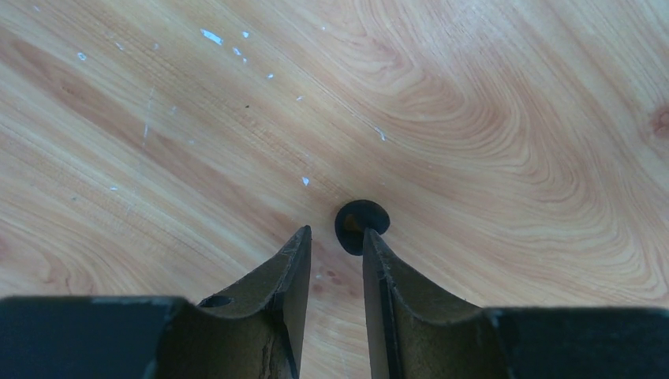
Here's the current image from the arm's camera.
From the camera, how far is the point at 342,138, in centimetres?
15.1
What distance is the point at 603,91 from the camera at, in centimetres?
14.6
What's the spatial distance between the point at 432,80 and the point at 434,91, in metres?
0.005
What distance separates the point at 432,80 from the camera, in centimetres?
14.3
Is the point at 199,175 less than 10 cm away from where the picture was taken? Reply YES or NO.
NO.
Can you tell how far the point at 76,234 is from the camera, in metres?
0.164
